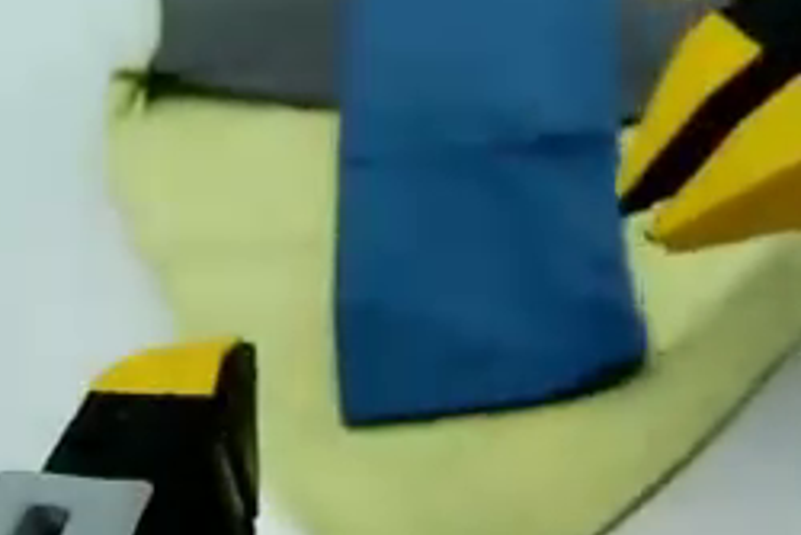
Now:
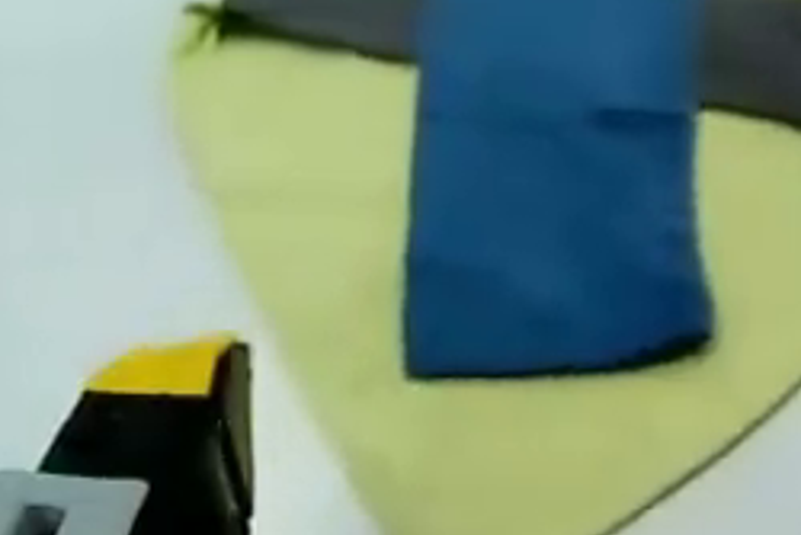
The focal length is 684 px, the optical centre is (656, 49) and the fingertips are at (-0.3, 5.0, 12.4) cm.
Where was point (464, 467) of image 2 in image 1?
[409, 510]
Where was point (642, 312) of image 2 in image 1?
[576, 340]
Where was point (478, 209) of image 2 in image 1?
[407, 250]
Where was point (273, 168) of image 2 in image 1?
[205, 226]
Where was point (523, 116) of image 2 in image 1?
[448, 151]
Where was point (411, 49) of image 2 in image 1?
[333, 94]
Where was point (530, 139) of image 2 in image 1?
[455, 173]
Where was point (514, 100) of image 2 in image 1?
[438, 136]
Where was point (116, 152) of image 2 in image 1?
[57, 224]
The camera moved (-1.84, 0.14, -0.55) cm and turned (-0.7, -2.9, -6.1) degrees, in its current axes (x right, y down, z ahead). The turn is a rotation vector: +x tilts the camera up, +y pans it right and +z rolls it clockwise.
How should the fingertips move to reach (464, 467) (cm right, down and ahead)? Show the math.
In image 1: (409, 510)
Lens distortion: too large to triangulate
Depth by eye ≈ 14.8 cm
Right of the camera ≈ -5.0 cm
Down from the camera ≈ 10.8 cm
From the fingertips = (right, down, depth) - fingertips = (-5.0, 10.8, 14.8) - (-0.3, 5.0, 12.4) = (-4.7, 5.8, 2.4) cm
Would closing now pinch that exact spot? no
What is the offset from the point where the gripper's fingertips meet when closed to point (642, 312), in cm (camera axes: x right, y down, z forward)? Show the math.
In image 1: (576, 340)
Lens distortion: too large to triangulate
Depth by eye ≈ 19.3 cm
Right of the camera ≈ -0.4 cm
Down from the camera ≈ 7.8 cm
From the fingertips = (right, down, depth) - fingertips = (-0.4, 7.8, 19.3) - (-0.3, 5.0, 12.4) = (-0.1, 2.8, 6.9) cm
Would closing now pinch that exact spot? no
